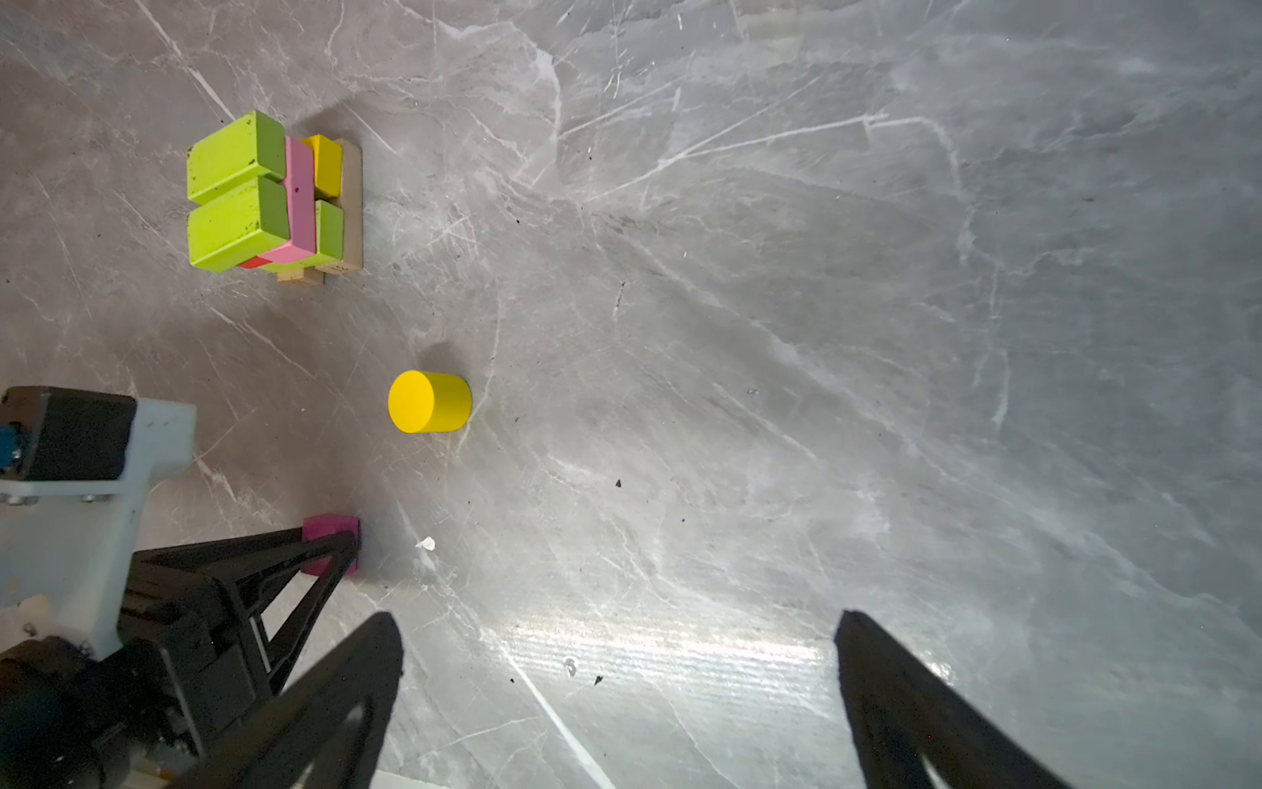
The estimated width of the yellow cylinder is 3 centimeters.
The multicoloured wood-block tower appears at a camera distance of 24 centimeters.
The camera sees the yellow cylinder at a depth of 22 centimeters.
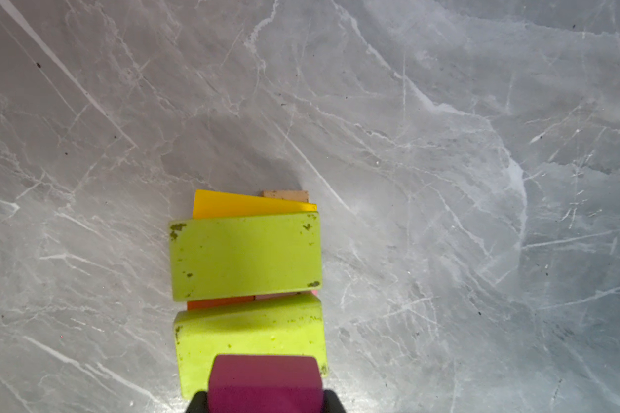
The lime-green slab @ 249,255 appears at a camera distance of 13 centimeters.
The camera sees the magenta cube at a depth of 9 centimeters.
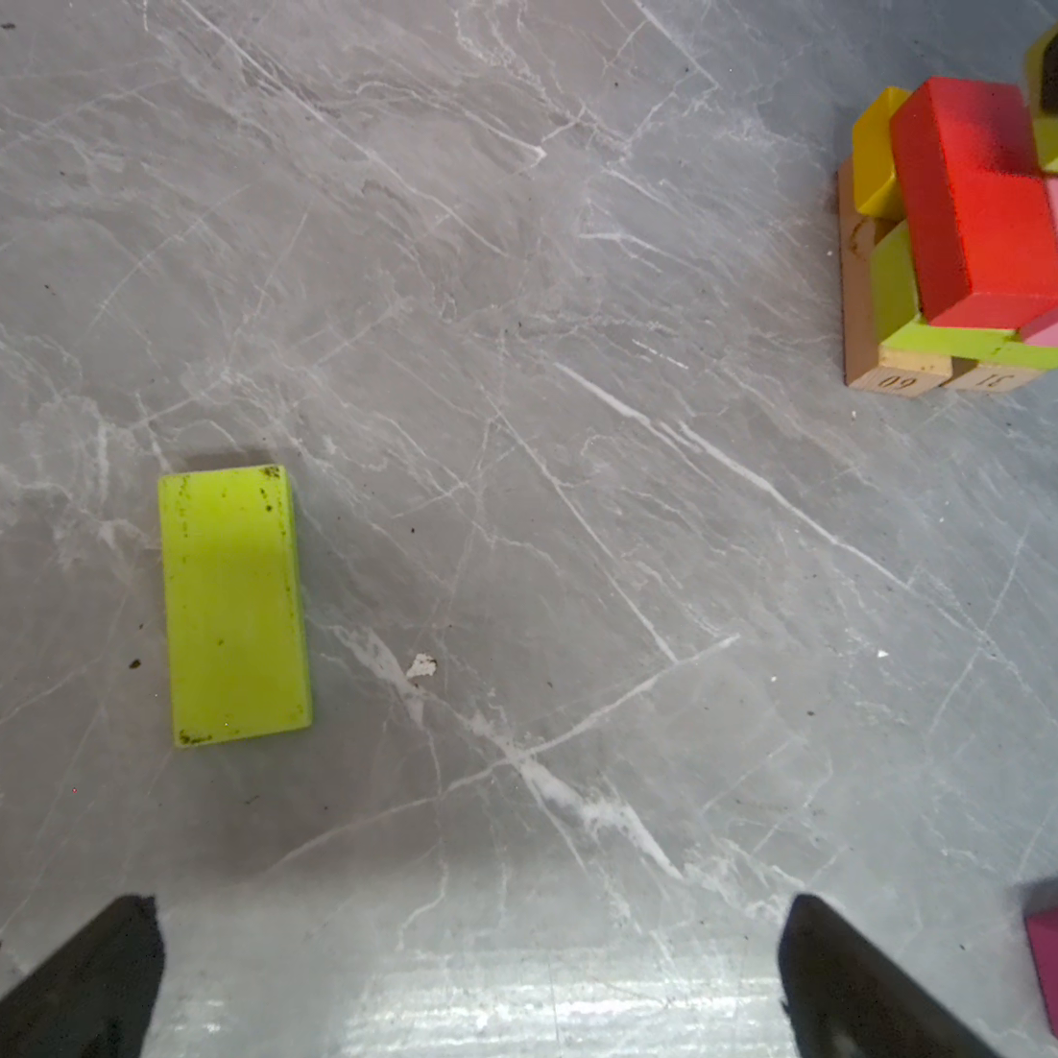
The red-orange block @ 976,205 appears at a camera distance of 17 centimeters.
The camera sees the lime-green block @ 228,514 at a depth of 16 centimeters.
